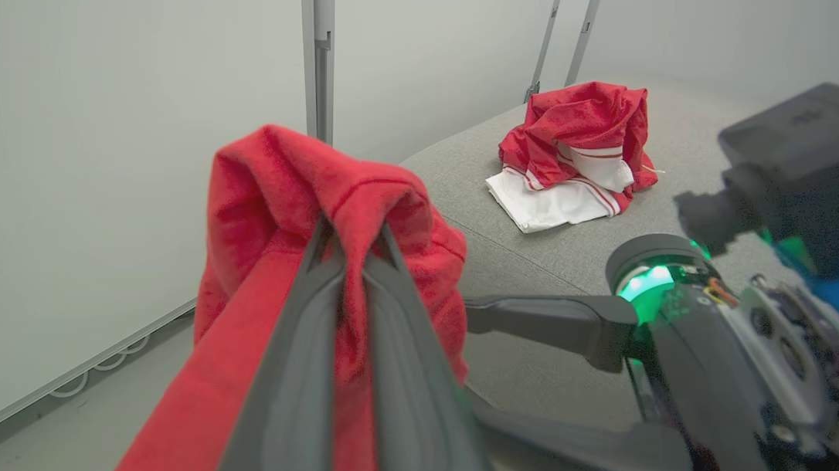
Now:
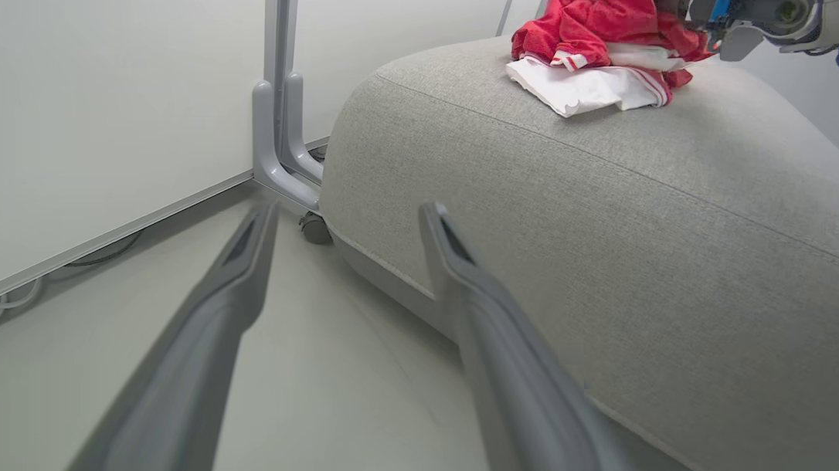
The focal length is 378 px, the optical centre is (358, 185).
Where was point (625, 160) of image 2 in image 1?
[564, 274]
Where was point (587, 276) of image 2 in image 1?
[540, 360]
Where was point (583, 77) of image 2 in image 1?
[545, 195]
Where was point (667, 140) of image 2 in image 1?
[604, 255]
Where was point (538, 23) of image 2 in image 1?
[516, 138]
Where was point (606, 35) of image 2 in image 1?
[567, 156]
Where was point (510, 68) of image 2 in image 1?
[488, 183]
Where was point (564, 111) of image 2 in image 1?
[522, 228]
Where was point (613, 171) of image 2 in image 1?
[555, 283]
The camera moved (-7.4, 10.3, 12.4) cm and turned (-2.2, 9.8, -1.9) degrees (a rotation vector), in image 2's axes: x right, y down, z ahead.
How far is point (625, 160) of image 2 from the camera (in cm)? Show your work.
Match in image 1: (564, 274)
Lens distortion: small
Without the rotation = (564, 274) rotated by (2.2, -9.8, 1.9) degrees = (483, 258)
Disparity in x = 483 - 625 = -142 px
Pixels from centre = 483 - 358 = 125 px
Depth = (focal length · move right - pixels from centre · move ahead) / disparity = (378 · (-7.4) - 125 · 12.4) / (-142) = (-2797.2 - 1550) / (-142) = -4347.2 / (-142) = 30.6 cm
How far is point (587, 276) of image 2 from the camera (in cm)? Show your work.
Match in image 1: (540, 360)
Lens distortion: small
Without the rotation = (540, 360) rotated by (2.2, -9.8, 1.9) degrees = (458, 337)
Disparity in x = 458 - 587 = -129 px
Pixels from centre = 458 - 358 = 100 px
Depth = (focal length · move right - pixels from centre · move ahead) / disparity = (378 · (-7.4) - 100 · 12.4) / (-129) = (-2797.2 - 1240) / (-129) = -4037.2 / (-129) = 31.3 cm
